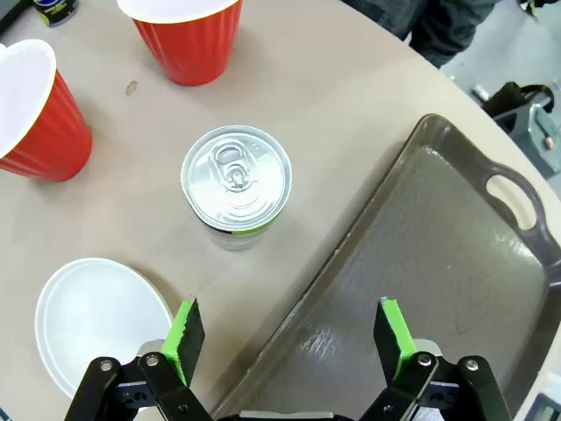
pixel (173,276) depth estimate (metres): 0.239
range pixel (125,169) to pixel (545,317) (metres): 0.469
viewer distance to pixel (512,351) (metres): 0.261
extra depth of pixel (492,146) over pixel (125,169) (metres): 0.051
